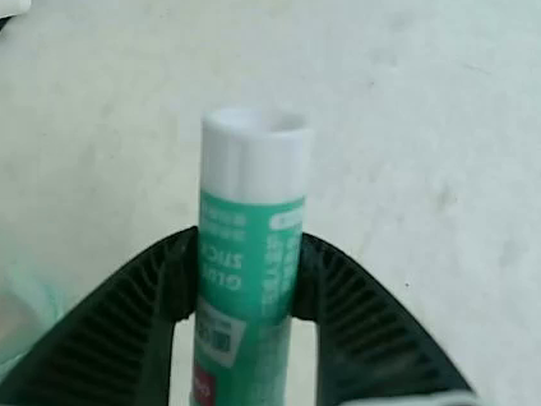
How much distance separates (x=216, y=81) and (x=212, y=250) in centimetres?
16.3

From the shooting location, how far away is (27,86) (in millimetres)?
257

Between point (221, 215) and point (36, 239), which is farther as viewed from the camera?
point (36, 239)

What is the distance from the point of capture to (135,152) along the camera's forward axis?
25.0cm

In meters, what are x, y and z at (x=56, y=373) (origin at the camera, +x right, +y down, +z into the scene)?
(-0.032, 0.025, 0.088)

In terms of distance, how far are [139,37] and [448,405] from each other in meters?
0.238

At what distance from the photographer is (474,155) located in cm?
26.1

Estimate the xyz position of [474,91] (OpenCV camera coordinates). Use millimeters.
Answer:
(97, -53, 276)

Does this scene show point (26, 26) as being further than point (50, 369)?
Yes

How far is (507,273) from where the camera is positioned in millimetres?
238

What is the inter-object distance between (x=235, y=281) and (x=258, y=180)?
22 mm

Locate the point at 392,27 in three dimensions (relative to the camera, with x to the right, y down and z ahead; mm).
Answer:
(62, -89, 290)

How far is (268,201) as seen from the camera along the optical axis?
0.115 m

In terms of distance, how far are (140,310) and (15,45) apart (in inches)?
8.20

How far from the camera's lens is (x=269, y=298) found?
0.122 m

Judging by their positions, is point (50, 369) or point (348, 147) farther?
point (348, 147)

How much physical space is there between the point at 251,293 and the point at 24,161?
0.532 feet

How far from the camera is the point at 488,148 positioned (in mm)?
263

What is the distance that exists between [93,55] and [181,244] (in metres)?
0.176

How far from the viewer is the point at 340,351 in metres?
0.097

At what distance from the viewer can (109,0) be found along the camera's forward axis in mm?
284
